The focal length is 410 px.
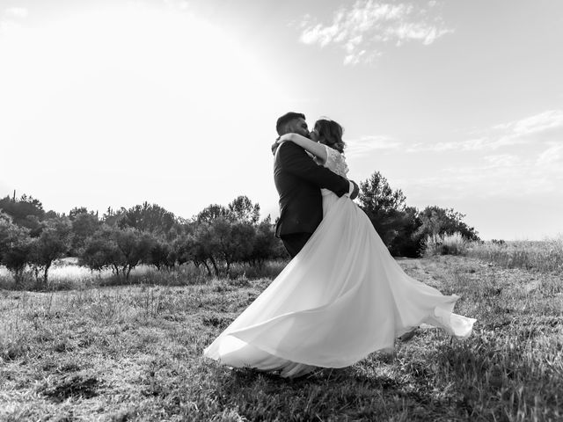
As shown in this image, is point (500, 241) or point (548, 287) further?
point (500, 241)

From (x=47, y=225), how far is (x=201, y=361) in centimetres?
2158

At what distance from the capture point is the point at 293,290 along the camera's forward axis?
13.3 ft

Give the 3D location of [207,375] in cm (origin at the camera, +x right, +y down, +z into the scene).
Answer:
(-70, 154, 389)

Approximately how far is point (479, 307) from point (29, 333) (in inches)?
265

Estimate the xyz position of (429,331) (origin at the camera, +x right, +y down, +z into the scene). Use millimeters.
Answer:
(1955, 1595, 5473)

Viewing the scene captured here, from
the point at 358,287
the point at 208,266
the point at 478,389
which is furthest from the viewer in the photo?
the point at 208,266

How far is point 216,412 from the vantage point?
10.7ft

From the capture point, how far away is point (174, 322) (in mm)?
7086

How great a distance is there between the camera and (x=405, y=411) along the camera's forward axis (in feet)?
9.89

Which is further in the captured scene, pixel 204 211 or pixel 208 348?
pixel 204 211

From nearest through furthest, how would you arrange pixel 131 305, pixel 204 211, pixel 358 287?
pixel 358 287 → pixel 131 305 → pixel 204 211

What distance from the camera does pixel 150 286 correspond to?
54.0 feet

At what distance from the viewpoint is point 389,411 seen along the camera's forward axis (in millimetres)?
3178

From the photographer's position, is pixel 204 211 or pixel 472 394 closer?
pixel 472 394

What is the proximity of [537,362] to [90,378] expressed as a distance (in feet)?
13.6

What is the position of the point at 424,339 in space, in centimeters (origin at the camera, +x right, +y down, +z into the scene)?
(175, 158, 508)

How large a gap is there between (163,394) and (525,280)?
11.5 m

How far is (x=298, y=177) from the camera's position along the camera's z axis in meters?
4.21

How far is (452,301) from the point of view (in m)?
4.30

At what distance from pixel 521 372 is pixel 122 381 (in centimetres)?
359

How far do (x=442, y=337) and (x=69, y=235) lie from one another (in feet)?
73.4

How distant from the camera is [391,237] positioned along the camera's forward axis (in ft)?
118
